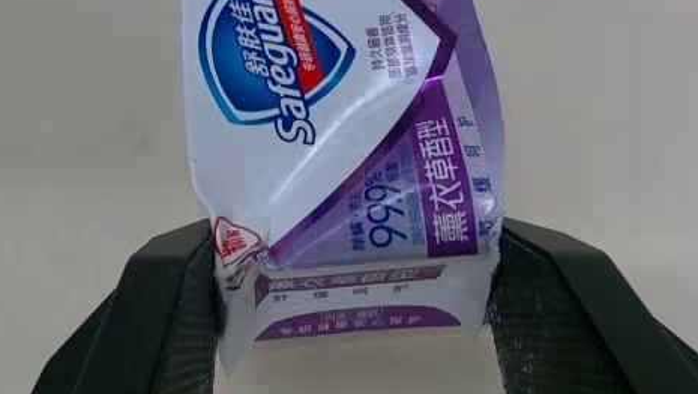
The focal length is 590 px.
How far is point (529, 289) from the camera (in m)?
0.080
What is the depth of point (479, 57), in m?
0.095
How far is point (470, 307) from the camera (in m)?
0.093
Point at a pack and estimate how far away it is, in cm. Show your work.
Position in the image: (344, 121)
Opposite edges: (187, 116), (490, 67)
Apparent size = √((490 − 187)² + (116 − 67)²) = 307 px
Real size ≈ 4.9 cm
Depth = focal length × real size / apparent size = 590 × 4.9 / 307 = 9.4 cm
